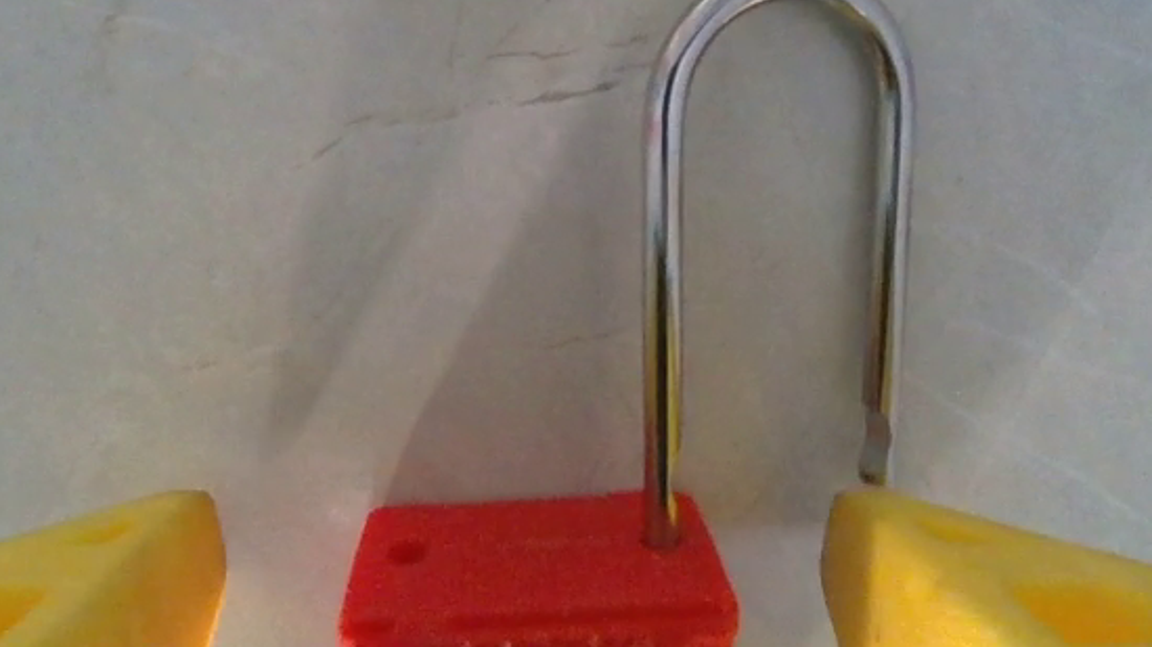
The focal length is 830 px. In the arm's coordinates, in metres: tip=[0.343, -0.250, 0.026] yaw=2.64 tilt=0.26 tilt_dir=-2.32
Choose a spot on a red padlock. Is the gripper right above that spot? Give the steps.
Red padlock: at (539, 601)
Spot straight below the gripper: (522, 537)
Offset right in the picture ~ 0.001 m
Offset up in the picture ~ 0.000 m
Picture right, in the arm's axes = (cos(yaw), sin(yaw)) = (cos(2.64), sin(2.64)) = (-0.877, 0.481)
Picture up, in the arm's axes = (-sin(yaw), cos(yaw)) = (-0.481, -0.877)
Move = offset right * picture right + offset up * picture up = 0.001 * (-0.877, 0.481) + 0.000 * (-0.481, -0.877) = (-0.001, 0.000) m
New position = tip + move = (0.343, -0.250) + (-0.001, 0.000) = (0.342, -0.250) m
Distance to move = sqrt((-0.001)**2 + 0.000**2) = 0.001 m
Lined up (within 0.02 m)? 0.001 < 0.02, so yes
